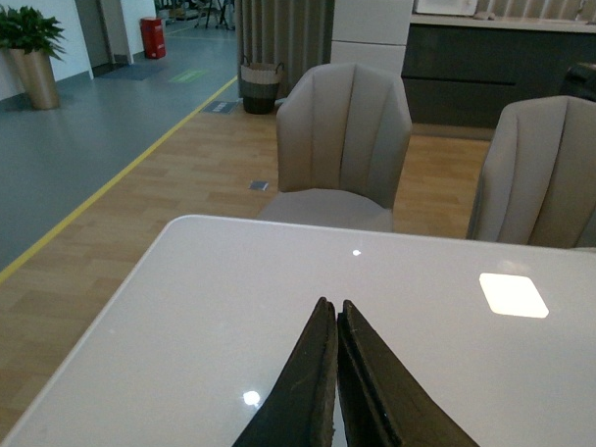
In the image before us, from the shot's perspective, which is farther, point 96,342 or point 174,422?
point 96,342

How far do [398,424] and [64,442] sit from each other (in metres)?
0.48

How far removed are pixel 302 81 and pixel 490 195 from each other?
2.208ft

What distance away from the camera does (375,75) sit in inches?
48.04

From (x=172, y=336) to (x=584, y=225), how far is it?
3.850 feet

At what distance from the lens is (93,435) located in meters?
0.41

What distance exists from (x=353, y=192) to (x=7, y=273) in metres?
1.58

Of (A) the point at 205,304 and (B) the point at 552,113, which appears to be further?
(B) the point at 552,113

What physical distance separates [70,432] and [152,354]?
0.12 meters

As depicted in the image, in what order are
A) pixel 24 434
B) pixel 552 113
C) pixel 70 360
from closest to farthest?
pixel 24 434, pixel 70 360, pixel 552 113

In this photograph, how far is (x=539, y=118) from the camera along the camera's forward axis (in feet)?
3.45

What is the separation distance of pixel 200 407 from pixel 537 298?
1.749 ft

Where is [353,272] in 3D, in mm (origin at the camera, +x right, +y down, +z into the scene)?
(94, 83, 664)

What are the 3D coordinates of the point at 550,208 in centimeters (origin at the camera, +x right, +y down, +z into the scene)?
(74.4, -4.5, 114.1)

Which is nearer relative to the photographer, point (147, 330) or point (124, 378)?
point (124, 378)

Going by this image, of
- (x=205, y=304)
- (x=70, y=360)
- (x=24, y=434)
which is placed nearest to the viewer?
(x=24, y=434)

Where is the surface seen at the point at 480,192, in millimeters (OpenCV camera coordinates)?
(506, -85, 1076)

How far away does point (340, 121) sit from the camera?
51.81 inches

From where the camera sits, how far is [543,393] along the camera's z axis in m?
0.47

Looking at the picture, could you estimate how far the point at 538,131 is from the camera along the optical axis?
1054mm

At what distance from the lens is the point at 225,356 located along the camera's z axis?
507mm

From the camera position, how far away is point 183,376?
0.48m

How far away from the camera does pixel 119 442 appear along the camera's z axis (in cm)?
40.8
